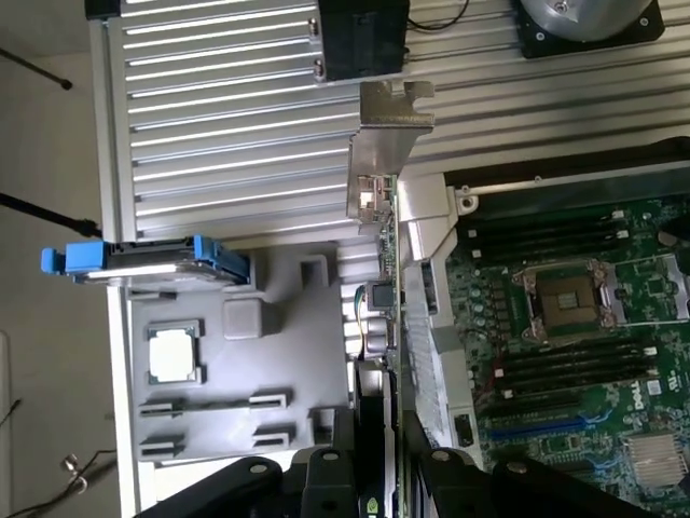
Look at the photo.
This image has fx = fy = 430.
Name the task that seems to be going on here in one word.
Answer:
Assembly
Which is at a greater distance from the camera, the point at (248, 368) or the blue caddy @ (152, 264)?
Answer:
the point at (248, 368)
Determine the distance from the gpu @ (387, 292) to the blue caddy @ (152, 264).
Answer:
about 0.216 m
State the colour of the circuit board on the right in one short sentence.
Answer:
The circuit board is green.
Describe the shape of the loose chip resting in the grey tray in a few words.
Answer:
Flat and square
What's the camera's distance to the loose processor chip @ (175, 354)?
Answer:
about 0.422 m
